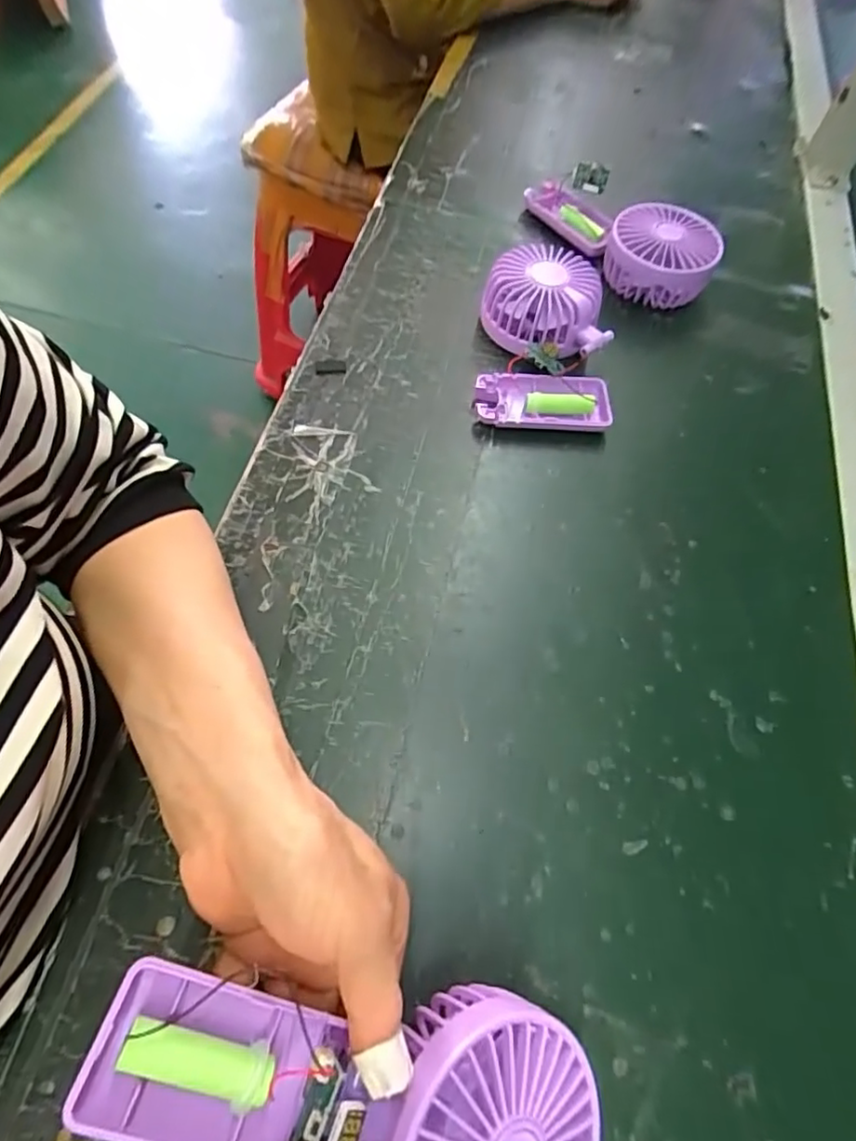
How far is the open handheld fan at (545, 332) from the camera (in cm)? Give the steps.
Edges: (543, 243), (543, 430)
Actual size ≈ 13.5 cm
Size in pixels = 430 - 243 = 187 px
Focal length ≈ 600 px
Distance from the camera = focal length × actual size / size in pixels = 600 × 13.5 / 187 = 43.3 cm
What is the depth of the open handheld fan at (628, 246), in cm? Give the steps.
Edges: (523, 194), (721, 261)
Actual size ≈ 17.6 cm
Size in pixels = √((721 - 523)² + (261 - 194)²) = 209 px
Distance from the camera = focal length × actual size / size in pixels = 600 × 17.6 / 209 = 50.5 cm
